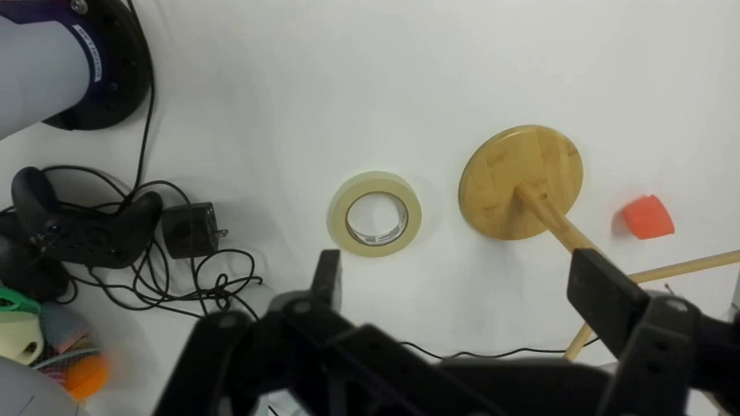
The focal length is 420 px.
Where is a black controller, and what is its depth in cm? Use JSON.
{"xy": [93, 238], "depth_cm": 48.6}
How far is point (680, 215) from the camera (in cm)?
61.4
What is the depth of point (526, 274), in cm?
64.0
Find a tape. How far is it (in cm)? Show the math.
Position in the image: (371, 246)
Edge pixels: (330, 206), (420, 221)
Apparent span = sqrt((420 - 330)^2 + (221 - 206)^2) = 91 px
Physical span ≈ 11.9 cm
Depth = focal length * physical span / apparent span = 420 * 11.9 / 91 = 54.9 cm
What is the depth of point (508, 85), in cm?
50.0
